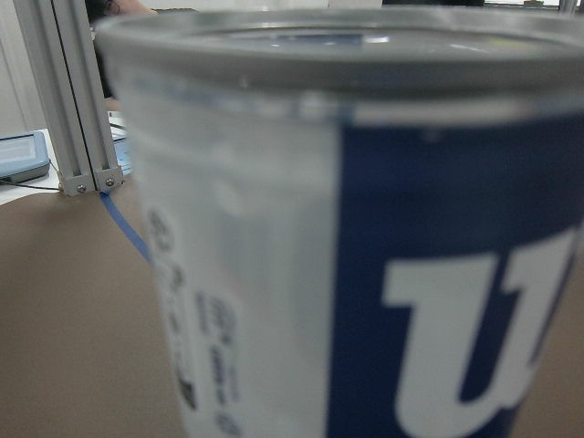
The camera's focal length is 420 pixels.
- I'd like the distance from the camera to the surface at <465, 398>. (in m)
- 0.17 m
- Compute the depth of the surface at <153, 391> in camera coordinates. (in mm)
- 268 mm
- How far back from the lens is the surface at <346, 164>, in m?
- 0.12 m
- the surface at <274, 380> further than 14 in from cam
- no
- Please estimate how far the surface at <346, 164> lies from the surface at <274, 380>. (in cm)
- 11 cm
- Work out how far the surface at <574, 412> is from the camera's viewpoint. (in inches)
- 10 in
